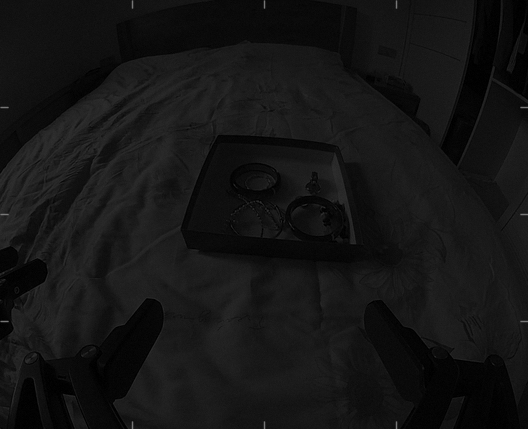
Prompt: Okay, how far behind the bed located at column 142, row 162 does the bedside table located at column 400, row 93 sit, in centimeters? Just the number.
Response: 96.5

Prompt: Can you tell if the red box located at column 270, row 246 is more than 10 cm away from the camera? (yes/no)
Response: yes

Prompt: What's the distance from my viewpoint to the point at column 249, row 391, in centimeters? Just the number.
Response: 15.7

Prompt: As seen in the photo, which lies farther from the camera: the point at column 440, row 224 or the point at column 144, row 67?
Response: point at column 144, row 67

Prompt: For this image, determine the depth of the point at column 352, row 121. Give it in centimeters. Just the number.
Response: 53.3

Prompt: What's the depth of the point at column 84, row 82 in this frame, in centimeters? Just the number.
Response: 131.0

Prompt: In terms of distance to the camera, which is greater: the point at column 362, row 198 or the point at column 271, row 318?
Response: point at column 362, row 198

